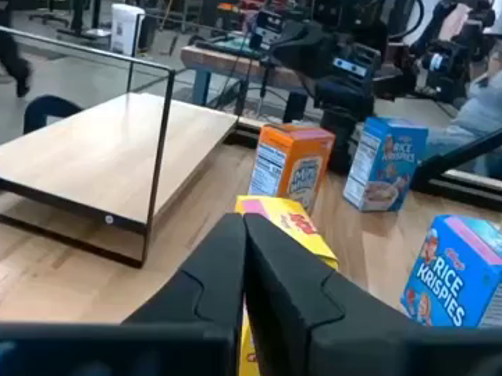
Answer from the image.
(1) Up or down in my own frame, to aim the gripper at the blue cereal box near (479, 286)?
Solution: Down.
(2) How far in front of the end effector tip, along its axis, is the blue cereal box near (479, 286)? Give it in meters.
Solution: 0.125 meters.
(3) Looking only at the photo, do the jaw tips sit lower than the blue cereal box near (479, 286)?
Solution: No.
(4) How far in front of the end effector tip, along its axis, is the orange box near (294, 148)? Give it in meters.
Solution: 0.332 meters.
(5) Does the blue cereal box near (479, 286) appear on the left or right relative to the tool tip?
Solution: Right.
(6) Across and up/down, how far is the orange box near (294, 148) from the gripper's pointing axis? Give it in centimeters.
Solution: Right by 7.7 centimeters, down by 9.0 centimeters.
